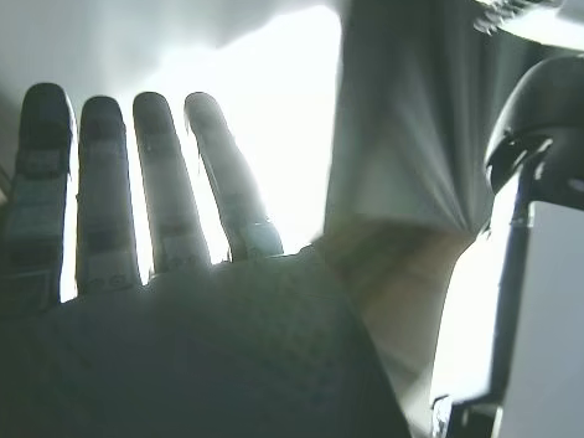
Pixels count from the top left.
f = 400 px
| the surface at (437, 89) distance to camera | 0.783 metres |
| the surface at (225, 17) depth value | 0.451 metres |
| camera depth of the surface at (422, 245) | 2.135 metres |
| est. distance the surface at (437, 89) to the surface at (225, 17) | 0.493 metres |
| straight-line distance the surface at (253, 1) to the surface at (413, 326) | 1.688 metres |
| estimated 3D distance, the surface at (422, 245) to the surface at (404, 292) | 0.308 metres |
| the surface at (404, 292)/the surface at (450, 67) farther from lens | The surface at (404, 292) |
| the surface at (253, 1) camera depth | 0.475 metres |
